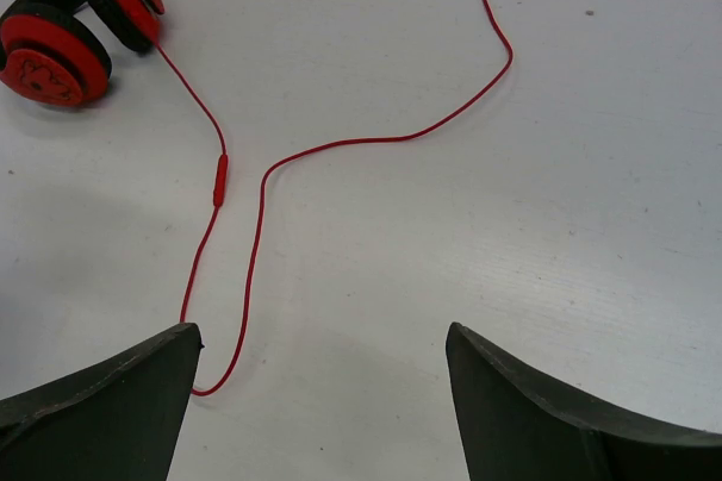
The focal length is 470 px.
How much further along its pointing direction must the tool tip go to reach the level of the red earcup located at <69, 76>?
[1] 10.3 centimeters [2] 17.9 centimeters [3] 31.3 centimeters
[3]
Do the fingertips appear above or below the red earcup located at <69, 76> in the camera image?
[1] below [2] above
[1]
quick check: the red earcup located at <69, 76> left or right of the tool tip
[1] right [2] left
[2]
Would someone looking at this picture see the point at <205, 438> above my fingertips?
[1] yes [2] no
[2]
